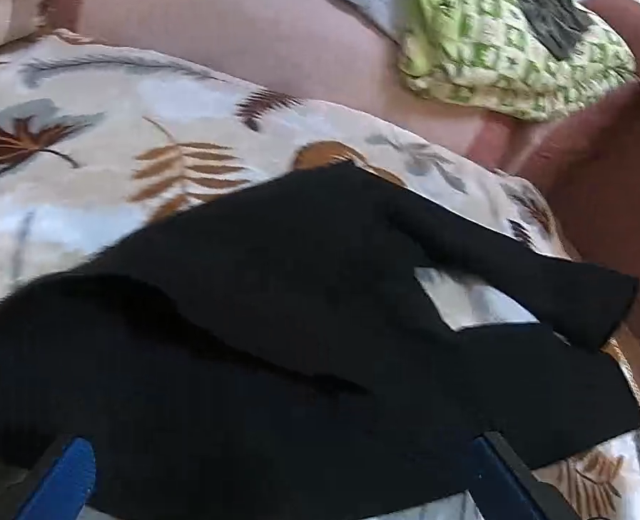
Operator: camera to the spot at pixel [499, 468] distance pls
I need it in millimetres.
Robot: Close to 92 mm.
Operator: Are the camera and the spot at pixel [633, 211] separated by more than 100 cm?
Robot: no
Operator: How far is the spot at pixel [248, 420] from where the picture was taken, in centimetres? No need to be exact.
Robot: Looks like 18 cm.
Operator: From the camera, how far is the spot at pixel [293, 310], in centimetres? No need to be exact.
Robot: Looks like 21 cm.
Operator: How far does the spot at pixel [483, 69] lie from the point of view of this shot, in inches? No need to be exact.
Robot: 21 in.
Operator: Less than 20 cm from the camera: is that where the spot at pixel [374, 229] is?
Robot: no
